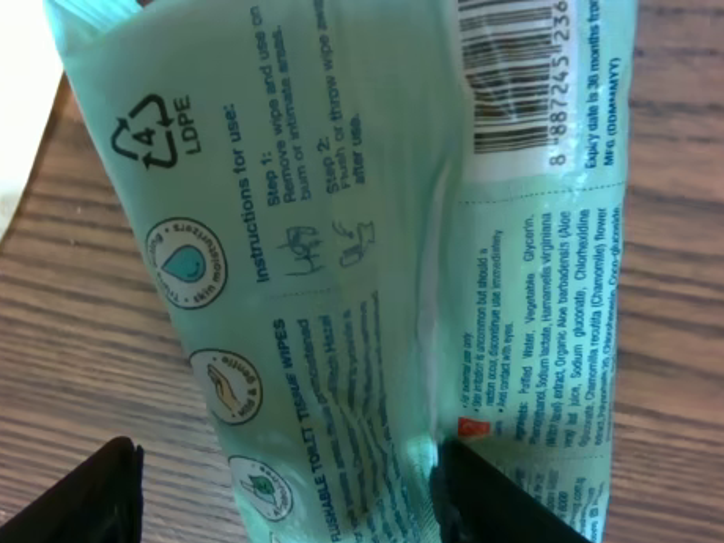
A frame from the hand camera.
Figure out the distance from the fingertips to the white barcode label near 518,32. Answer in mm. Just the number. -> 79
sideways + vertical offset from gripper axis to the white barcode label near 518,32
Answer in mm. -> right 30, up 73
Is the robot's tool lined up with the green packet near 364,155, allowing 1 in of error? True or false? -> False
